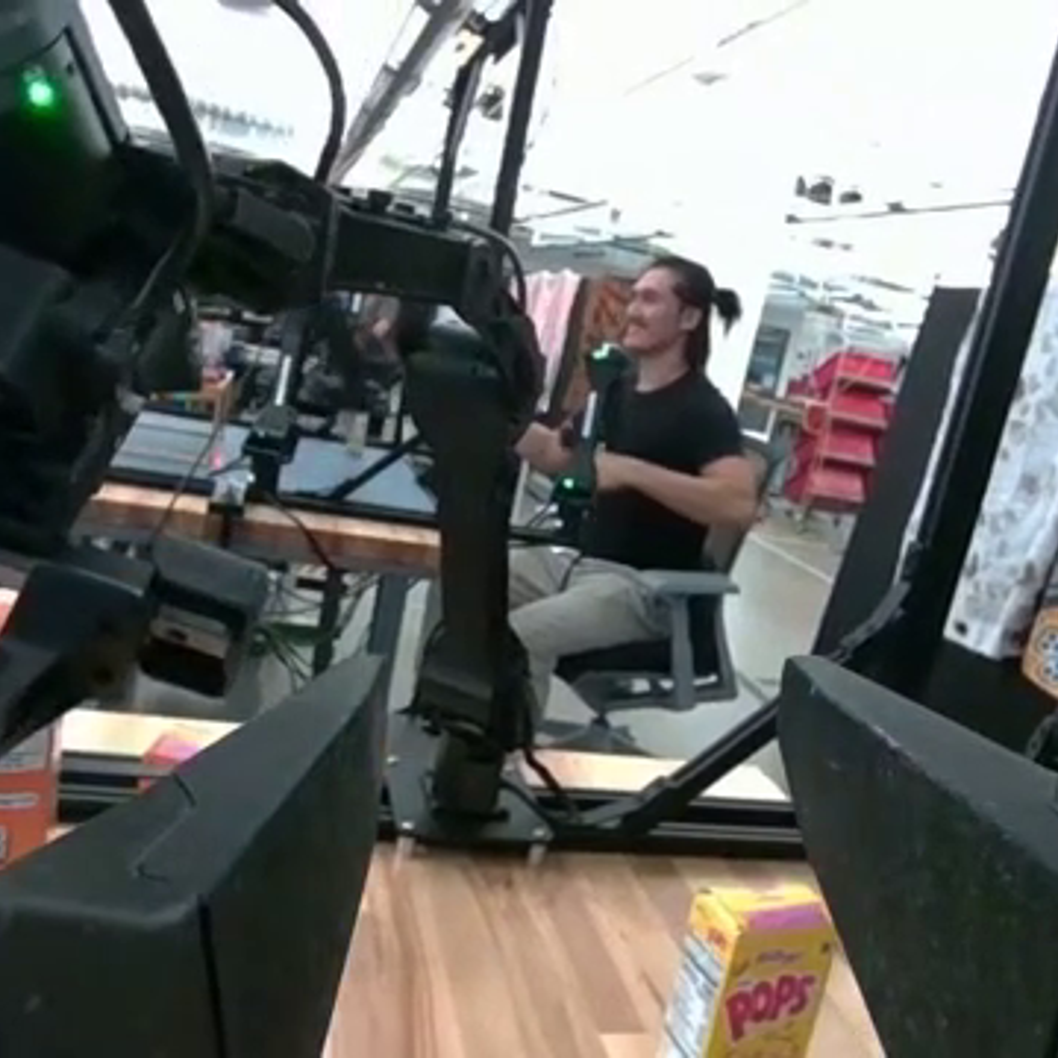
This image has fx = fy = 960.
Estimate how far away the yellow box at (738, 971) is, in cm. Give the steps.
Actual size ≈ 8.6 cm
Edge pixels: (680, 971), (830, 971)
Apparent size = 830 - 680 = 150 px
Distance from the camera = focal length × actual size / apparent size = 960 × 8.6 / 150 = 55.0 cm
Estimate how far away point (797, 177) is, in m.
4.945
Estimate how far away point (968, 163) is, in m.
4.658
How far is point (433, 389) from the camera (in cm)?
58.9
